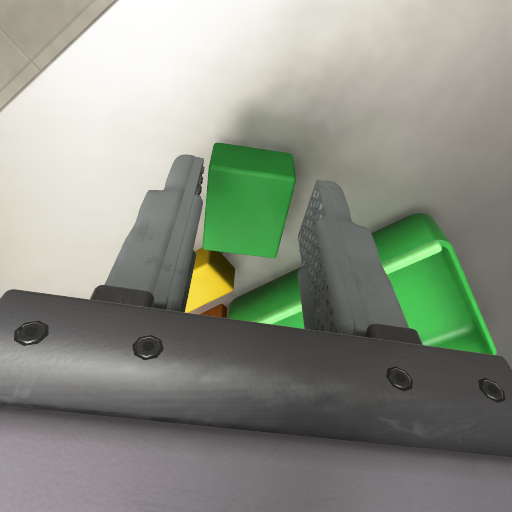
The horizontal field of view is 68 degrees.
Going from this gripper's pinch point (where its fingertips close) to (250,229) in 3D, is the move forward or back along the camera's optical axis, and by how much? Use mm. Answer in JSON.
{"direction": "forward", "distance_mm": 37}

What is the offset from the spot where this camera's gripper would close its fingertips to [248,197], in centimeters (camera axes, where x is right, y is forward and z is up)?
(-0.3, 2.5, 0.5)

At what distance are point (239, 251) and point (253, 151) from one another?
0.168 ft

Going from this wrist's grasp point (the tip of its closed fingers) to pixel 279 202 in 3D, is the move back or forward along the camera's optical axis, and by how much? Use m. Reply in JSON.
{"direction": "forward", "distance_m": 0.027}

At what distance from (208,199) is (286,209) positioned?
0.123 feet

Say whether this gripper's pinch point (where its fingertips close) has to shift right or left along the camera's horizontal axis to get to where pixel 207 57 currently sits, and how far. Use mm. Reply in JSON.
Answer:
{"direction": "left", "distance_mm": 20}

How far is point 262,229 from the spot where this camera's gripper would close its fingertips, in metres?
0.039

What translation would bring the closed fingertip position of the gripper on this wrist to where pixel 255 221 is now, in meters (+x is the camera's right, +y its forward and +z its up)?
(0.000, 0.034, -0.006)

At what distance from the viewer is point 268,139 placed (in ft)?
0.615

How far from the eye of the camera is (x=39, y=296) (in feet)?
0.211

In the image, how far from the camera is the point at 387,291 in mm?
100

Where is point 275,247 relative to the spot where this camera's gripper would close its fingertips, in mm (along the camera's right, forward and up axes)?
(11, 45, -18)

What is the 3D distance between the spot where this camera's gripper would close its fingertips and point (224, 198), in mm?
29

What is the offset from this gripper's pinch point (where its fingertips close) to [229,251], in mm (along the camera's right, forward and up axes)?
(-13, 47, -20)

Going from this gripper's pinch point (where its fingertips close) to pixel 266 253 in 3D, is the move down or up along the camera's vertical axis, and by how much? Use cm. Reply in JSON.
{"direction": "down", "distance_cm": 2.1}

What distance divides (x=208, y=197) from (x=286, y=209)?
3.7cm

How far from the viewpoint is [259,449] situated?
51 millimetres

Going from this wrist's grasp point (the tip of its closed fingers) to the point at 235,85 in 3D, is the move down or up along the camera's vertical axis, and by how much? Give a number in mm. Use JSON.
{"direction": "up", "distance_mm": 55}

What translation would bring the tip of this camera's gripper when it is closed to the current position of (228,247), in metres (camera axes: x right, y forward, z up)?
(-0.014, 0.045, -0.018)

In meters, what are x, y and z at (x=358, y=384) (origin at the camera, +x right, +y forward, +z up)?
(0.017, 0.063, -0.022)
